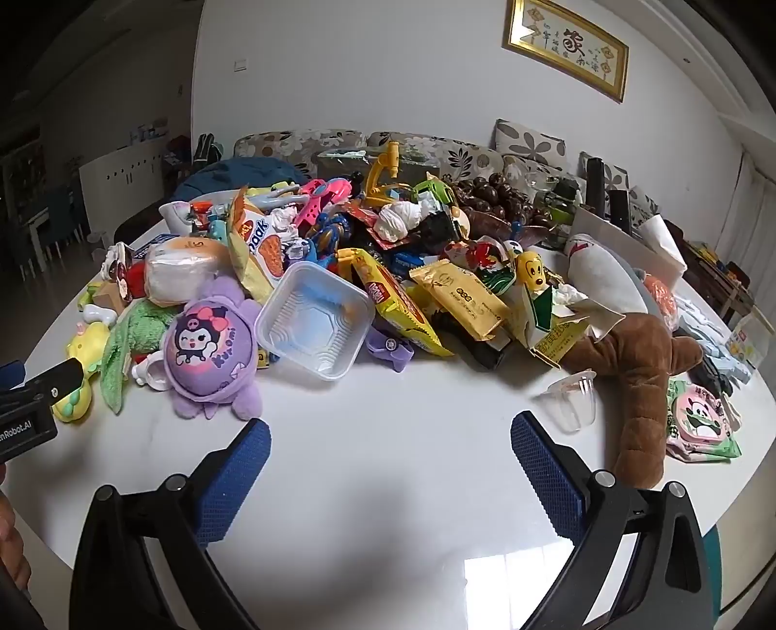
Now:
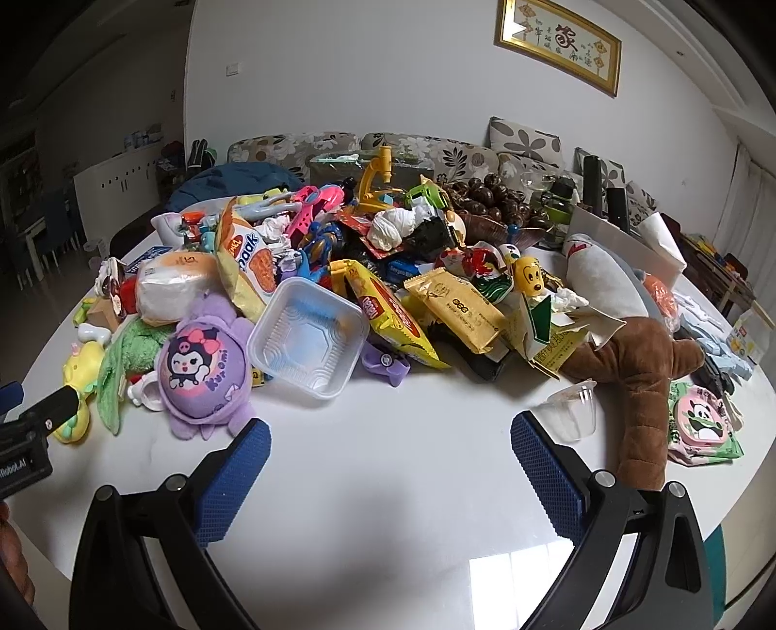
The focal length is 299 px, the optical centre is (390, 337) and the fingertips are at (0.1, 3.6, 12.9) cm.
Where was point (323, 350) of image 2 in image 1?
[328, 334]
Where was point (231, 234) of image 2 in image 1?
[242, 218]
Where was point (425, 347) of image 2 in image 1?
[429, 332]
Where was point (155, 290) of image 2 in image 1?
[165, 270]
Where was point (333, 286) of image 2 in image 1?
[340, 273]
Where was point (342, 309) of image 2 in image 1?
[349, 294]
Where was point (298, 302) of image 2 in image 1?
[305, 287]
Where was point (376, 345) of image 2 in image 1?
[380, 330]
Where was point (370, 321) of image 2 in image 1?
[376, 305]
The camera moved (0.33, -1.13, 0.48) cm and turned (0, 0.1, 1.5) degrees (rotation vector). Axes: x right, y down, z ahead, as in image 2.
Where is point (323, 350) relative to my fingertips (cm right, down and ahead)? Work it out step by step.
Same point in image 1: (328, 334)
Lens distortion: small
With the camera's turn undone = (328, 334) rotated by (0, -0.1, -1.5) degrees = (327, 336)
Parallax in y = 336 - 350 = -14 px
Pixels from centre = 336 - 337 = -1 px
Depth = (focal length * move down - pixels from centre * move ahead) / parallax = (299 * (-1.13) - (-1) * 0.48) / (-14) = (-337.87 - (-0.48)) / (-14) = -337.39 / (-14) = 24.1 cm
Right of the camera = (x - centre x) * depth / focal length = (323 - 390) * 24.1 / 299 = -5.4 cm
Down from the camera = (y - centre y) * depth / focal length = (350 - 337) * 24.1 / 299 = 1.0 cm
From the fingertips = (right, down, depth) - fingertips = (-5.4, 1.0, 24.1) - (0.1, 3.6, 12.9) = (-5.5, -2.6, 11.2) cm
Between the fingers? no
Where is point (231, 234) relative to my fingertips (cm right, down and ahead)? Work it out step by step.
Same point in image 1: (242, 218)
Lens distortion: too large to triangulate
Depth by eye: about 20.6 cm
Right of the camera: about -12.9 cm
Down from the camera: about -8.3 cm
From the fingertips = (right, down, depth) - fingertips = (-12.9, -8.3, 20.6) - (0.1, 3.6, 12.9) = (-13.0, -11.9, 7.7) cm
Between the fingers? no
